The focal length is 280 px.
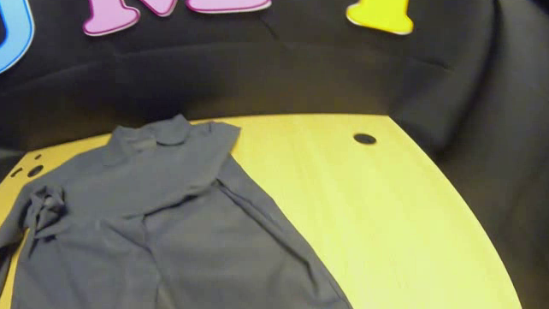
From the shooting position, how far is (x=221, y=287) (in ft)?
0.950

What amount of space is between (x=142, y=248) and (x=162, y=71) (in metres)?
0.424

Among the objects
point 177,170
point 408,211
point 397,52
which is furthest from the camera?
point 397,52

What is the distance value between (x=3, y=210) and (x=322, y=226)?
71.7 cm

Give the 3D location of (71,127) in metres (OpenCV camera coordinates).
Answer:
(-0.532, -0.121, 0.595)

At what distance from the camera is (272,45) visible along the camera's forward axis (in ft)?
1.794

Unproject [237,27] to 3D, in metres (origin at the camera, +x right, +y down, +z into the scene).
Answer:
(-0.059, -0.295, 0.497)

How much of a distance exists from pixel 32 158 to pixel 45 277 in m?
0.563

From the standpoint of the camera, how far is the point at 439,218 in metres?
0.413

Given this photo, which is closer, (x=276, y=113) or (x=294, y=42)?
(x=294, y=42)

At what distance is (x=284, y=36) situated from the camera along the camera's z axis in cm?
53.3

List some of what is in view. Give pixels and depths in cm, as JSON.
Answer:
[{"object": "shirt", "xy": [165, 264], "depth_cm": 30.8}]

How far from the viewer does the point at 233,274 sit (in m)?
0.309

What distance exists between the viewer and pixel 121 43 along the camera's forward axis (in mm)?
451

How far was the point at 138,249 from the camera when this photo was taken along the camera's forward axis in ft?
1.042

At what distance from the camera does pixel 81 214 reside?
1.238 feet

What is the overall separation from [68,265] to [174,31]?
0.510 metres

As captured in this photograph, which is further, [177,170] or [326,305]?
[177,170]
